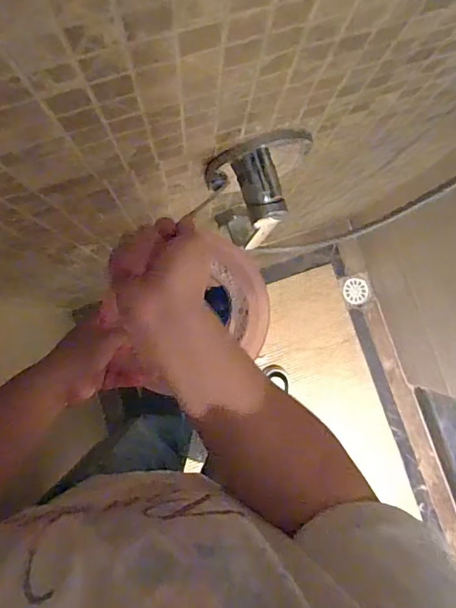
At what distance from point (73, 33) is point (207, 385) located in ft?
0.901

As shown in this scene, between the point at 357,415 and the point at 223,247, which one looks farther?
the point at 357,415

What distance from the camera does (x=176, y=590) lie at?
258 millimetres

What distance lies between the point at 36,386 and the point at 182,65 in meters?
0.369

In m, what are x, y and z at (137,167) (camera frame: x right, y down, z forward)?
(-0.084, -0.128, 0.441)

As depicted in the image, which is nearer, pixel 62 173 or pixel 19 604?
pixel 19 604

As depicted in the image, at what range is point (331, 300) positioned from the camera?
1517mm

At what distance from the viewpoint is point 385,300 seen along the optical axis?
1534mm

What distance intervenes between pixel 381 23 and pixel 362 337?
4.331ft

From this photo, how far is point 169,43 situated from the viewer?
0.257 meters

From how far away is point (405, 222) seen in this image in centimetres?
128.2

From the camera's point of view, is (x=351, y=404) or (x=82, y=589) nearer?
(x=82, y=589)

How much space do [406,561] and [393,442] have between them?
4.324 feet

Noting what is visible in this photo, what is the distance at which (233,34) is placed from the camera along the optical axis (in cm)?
26.7

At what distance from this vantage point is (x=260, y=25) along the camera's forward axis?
0.877 ft

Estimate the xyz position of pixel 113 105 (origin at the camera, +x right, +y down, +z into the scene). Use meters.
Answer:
(-0.075, -0.131, 0.309)

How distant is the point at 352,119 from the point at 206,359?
30.5 centimetres

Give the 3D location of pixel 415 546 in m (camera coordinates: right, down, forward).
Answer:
(0.133, 0.170, 0.345)

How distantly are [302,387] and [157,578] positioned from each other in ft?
4.194

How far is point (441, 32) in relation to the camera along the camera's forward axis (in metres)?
0.351

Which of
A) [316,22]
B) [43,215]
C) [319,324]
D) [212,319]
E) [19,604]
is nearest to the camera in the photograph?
[19,604]

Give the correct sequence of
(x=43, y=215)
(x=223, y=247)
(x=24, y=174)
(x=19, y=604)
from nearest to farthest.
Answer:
(x=19, y=604) → (x=24, y=174) → (x=43, y=215) → (x=223, y=247)

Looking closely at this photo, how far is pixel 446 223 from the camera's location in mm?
1113
